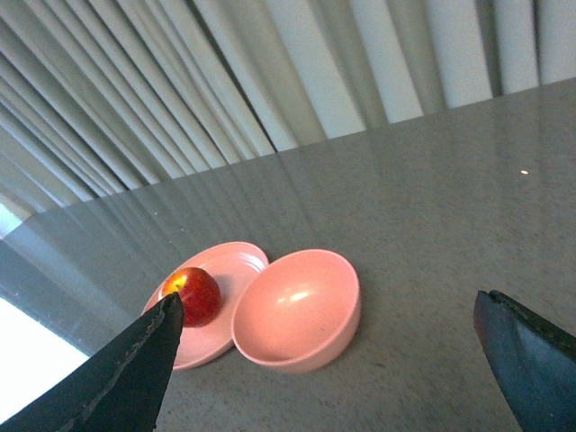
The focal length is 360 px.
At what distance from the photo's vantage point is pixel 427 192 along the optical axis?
1.583 ft

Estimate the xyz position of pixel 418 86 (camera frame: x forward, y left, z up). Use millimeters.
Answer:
(631, -229, 237)

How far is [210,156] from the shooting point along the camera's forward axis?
867 mm

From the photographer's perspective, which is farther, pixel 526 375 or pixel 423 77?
pixel 423 77

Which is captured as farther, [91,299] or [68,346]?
[91,299]

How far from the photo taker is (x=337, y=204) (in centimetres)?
55.3

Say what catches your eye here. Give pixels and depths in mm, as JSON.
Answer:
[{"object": "bowl", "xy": [298, 311], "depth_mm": 398}]

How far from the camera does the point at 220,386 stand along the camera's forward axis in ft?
1.280

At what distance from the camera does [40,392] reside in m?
0.521

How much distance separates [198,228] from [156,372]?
62.3 centimetres

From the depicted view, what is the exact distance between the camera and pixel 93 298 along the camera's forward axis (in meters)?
0.663

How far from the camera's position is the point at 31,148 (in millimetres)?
1037

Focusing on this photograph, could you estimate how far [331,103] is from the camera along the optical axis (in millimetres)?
684

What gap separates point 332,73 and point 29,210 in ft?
4.146

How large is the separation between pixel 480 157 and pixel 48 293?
2.826ft

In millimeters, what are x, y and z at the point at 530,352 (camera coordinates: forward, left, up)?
(79, -54, -30)

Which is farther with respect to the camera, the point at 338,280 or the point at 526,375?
the point at 338,280

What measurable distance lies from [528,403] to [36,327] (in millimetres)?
816
